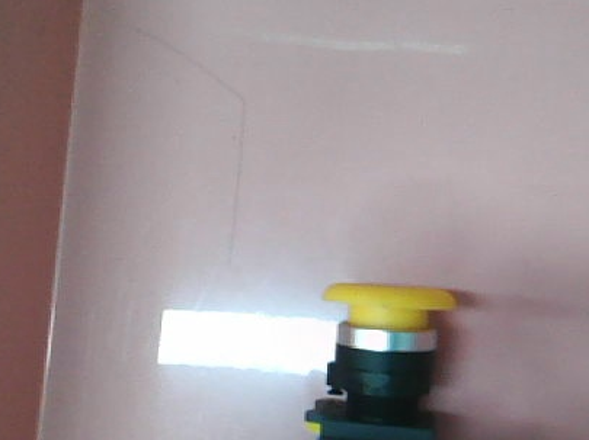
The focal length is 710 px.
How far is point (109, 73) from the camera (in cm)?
23.8
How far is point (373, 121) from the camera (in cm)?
23.1
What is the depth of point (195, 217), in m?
0.233
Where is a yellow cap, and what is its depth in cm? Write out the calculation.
Pixel: (393, 308)
Edge pixels: (388, 328), (391, 286)
Size in the image = √((391 - 388)² + (328 - 286)²) = 42 px
True size ≈ 1.1 cm
Distance = focal length · true size / size in the image = 710 · 1.1 / 42 = 18.6 cm
